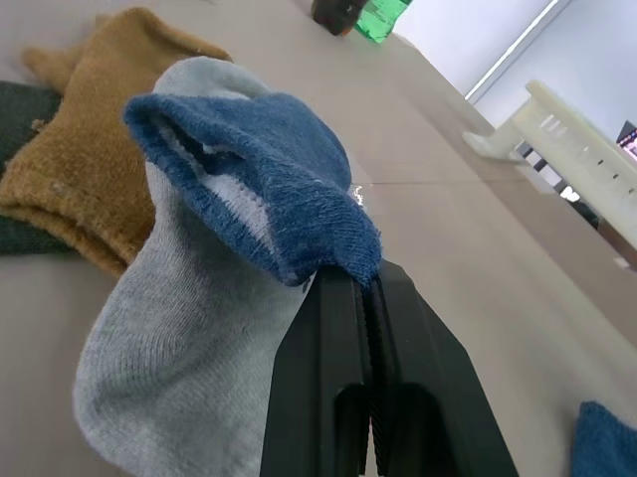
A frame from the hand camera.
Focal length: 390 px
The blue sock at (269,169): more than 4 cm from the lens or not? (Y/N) Y
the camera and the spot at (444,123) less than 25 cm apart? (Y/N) N
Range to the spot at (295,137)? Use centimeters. 14.4 cm, roughly.
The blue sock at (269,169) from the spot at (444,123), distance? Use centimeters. Roughly 49.9 cm in a straight line.
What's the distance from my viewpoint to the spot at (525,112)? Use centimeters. About 41.4 cm from the camera.
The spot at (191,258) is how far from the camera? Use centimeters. About 11.1 cm from the camera.
